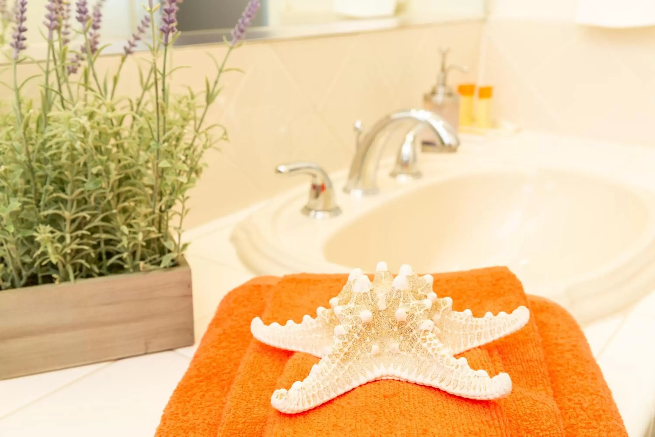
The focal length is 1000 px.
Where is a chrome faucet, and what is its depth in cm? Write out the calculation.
Location: (405, 154)
Endpoints: (344, 187), (445, 121)
Apparent size = sqrt((445 - 344)^2 + (187 - 121)^2) = 121 px
Real size: about 14.2 cm
Distance = focal length * real size / apparent size = 1000 * 14.2 / 121 = 117.4 cm
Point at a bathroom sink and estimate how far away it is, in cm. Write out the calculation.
Location: (498, 225)
Endpoints: (325, 241), (648, 217)
Apparent size = sqrt((648 - 325)^2 + (241 - 217)^2) = 324 px
Real size: about 41.5 cm
Distance = focal length * real size / apparent size = 1000 * 41.5 / 324 = 128.1 cm
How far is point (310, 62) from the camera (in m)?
1.189
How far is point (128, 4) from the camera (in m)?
1.014
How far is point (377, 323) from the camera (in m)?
0.742
